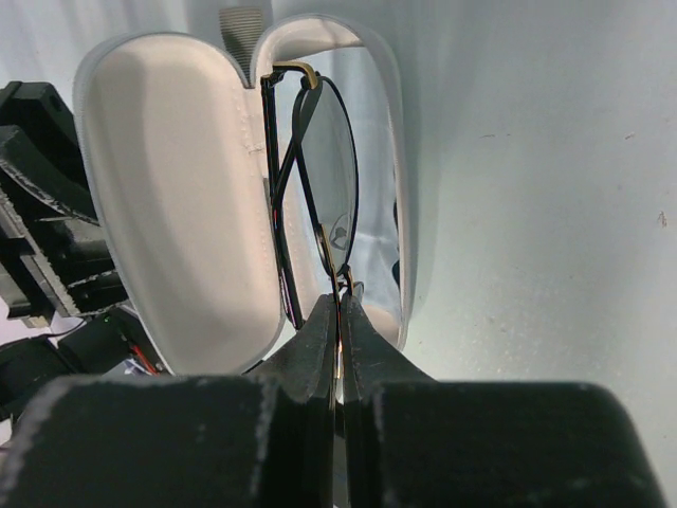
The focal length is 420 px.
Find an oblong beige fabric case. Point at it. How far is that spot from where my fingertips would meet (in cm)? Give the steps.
Where the fingertips would meet: at (335, 296), depth ≈ 14.9 cm
Oblong beige fabric case: at (170, 115), depth ≈ 17.2 cm
Ahead = object depth − fingertip depth = 17.2 − 14.9 = 2.3 cm
Right of the fingertips ≈ -6.7 cm
Down from the fingertips ≈ -7.1 cm
Total distance = √(ahead² + right² + down²) = √(2.3² + (-6.7)² + (-7.1)²) = 10.0 cm
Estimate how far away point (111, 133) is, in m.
0.162
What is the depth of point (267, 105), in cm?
18.3
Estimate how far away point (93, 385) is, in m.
0.035
